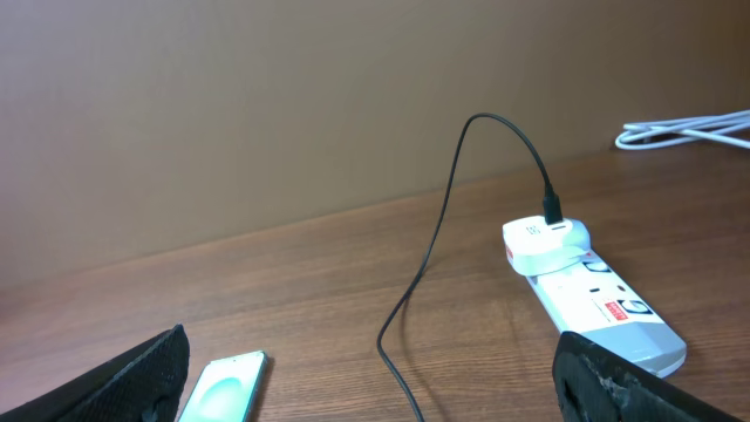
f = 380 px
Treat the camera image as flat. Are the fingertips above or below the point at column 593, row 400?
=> above
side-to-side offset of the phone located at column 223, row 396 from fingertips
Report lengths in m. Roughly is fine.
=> left 0.13
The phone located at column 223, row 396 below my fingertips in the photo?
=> yes
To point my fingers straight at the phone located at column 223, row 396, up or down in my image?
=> down
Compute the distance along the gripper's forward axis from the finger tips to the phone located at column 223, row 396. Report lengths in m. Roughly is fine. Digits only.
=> 0.17
